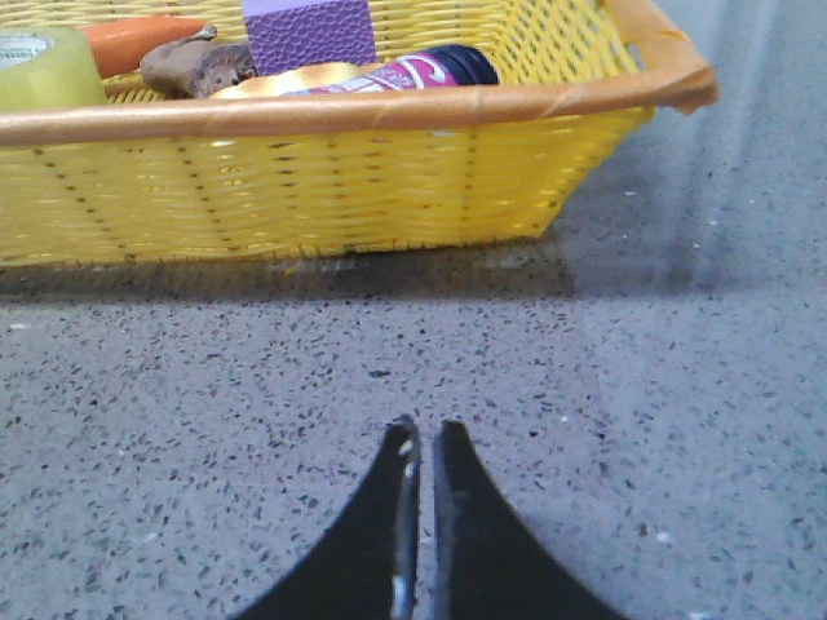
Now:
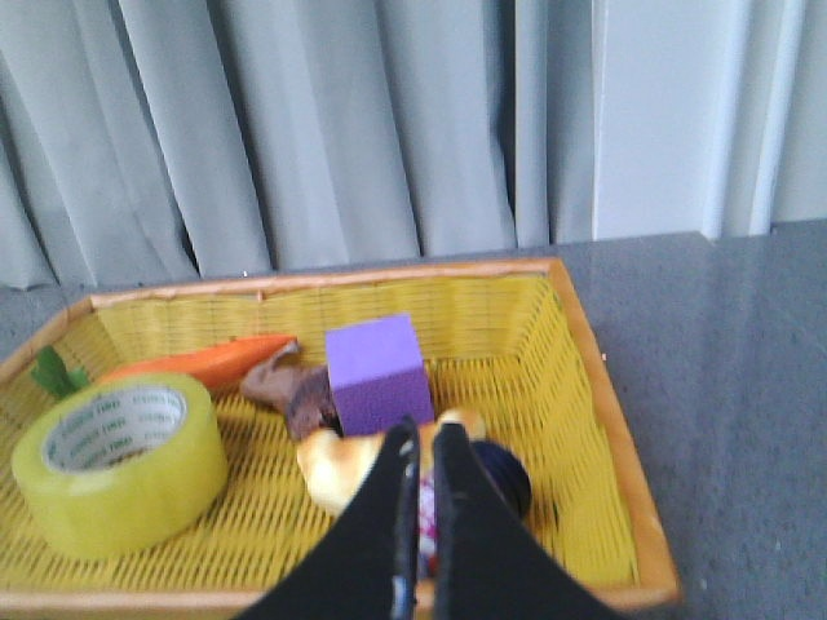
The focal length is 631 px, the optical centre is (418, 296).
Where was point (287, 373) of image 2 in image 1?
[198, 46]
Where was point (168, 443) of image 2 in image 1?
[23, 63]
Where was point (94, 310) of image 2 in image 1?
out of view
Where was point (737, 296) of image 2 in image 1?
[750, 19]
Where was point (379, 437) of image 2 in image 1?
[303, 64]
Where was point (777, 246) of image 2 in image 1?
out of view
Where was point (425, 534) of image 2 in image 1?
moved
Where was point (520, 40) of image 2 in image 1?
out of view
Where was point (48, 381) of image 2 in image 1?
out of view
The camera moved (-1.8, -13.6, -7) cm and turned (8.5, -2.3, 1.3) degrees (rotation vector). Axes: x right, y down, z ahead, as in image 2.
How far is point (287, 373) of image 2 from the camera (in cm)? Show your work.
In image 1: (198, 46)
Lens distortion: small
Without the rotation = (198, 46) rotated by (-8.5, 2.3, -1.3) degrees = (231, 156)
Shift in y = 156 − 373 = -217 px
Pixels from centre = 156 − 296 = -140 px
Depth = (focal length × move down − pixels from centre × move ahead) / shift = (631 × (-13.6) − (-140) × (-7)) / (-217) = (-8581.6 − 980) / (-217) = -9561.6 / (-217) = 44.1 cm
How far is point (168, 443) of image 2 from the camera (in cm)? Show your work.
In image 1: (23, 63)
Lens distortion: small
Without the rotation = (23, 63) rotated by (-8.5, 2.3, -1.3) degrees = (69, 177)
Shift in y = 177 − 443 = -266 px
Pixels from centre = 177 − 296 = -119 px
Depth = (focal length × move down − pixels from centre × move ahead) / shift = (631 × (-13.6) − (-119) × (-7)) / (-266) = (-8581.6 − 833) / (-266) = -9414.6 / (-266) = 35.4 cm
